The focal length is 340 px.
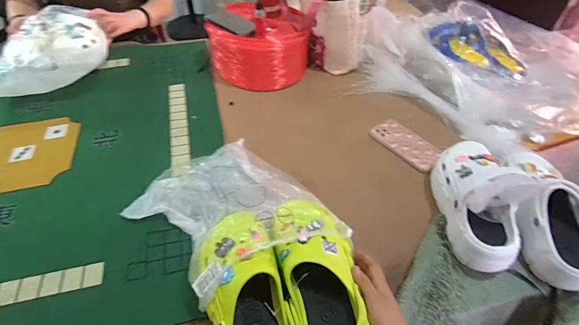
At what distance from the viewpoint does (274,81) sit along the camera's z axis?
3.000 feet

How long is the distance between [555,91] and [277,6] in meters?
0.721

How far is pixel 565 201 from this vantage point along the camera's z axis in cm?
55.1

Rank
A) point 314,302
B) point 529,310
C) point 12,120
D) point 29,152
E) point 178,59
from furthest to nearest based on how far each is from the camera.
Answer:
point 178,59 > point 12,120 > point 29,152 > point 529,310 > point 314,302

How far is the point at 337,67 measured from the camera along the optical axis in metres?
0.928

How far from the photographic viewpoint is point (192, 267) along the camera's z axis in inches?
19.63

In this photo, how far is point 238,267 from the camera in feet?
1.480

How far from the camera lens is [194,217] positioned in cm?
60.5

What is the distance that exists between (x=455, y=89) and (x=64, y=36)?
38.50 inches

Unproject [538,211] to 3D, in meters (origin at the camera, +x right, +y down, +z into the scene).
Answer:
(0.391, 0.077, 0.531)

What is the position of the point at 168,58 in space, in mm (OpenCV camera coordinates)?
(-350, -300, 980)

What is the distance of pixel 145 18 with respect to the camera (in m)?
1.082

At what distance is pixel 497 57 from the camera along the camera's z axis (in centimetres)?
87.5

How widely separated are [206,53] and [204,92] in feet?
0.622

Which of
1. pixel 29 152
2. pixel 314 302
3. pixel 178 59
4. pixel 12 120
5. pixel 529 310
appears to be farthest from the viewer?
pixel 178 59

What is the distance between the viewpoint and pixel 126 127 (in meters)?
0.775

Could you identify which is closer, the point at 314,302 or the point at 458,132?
the point at 314,302

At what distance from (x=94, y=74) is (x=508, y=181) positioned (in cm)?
97.5

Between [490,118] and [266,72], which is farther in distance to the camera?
[266,72]

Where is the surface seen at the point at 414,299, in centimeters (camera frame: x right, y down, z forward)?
(19.4, 21.4, 52.5)

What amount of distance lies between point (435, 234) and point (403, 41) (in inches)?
21.38

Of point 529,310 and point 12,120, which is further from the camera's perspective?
point 12,120

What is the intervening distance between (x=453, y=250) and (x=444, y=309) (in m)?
0.101
